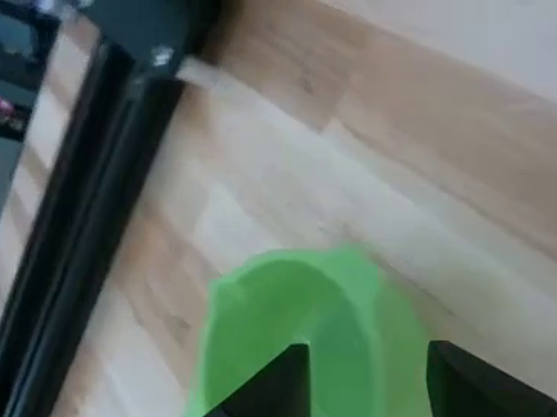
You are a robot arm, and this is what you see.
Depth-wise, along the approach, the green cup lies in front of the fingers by 6.5 centimetres.
